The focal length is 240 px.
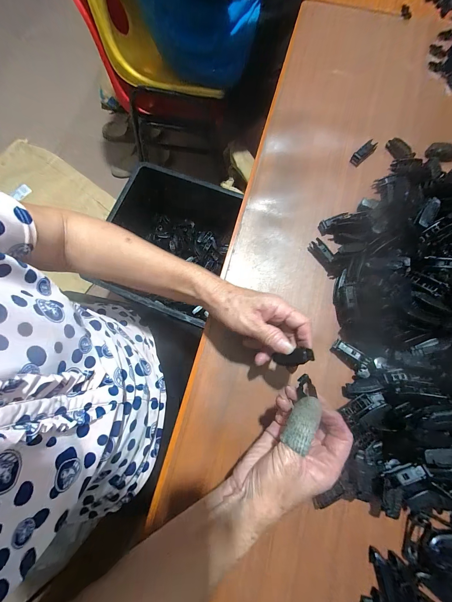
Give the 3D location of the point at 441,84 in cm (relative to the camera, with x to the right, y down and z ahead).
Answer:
(42.0, -42.3, 47.0)

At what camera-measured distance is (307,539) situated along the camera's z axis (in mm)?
299

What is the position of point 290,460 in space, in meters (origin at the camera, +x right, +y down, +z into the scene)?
(0.055, 0.137, 0.208)

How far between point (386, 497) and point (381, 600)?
0.117 metres

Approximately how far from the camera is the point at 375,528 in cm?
29.9

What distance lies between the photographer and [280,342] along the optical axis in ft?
0.861

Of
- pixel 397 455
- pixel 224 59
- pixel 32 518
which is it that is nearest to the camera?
pixel 32 518

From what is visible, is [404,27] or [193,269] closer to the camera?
[193,269]

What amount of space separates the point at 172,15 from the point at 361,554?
3.462 ft

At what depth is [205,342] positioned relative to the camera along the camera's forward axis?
0.351 m

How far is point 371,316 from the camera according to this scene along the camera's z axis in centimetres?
31.6

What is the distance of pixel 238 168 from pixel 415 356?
868mm

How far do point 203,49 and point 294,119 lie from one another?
0.372 meters

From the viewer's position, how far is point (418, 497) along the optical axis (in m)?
0.293

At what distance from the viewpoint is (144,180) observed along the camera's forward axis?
80.2 centimetres

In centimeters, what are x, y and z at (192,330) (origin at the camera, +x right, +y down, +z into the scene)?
(-8.3, 7.4, 59.3)

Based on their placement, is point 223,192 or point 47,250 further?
point 223,192

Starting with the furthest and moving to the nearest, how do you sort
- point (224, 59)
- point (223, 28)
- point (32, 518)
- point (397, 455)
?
point (224, 59) → point (223, 28) → point (397, 455) → point (32, 518)

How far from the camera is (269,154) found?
0.417 meters

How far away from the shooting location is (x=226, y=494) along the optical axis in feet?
0.759

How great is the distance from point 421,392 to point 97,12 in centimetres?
101.9

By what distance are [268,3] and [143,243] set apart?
787 mm
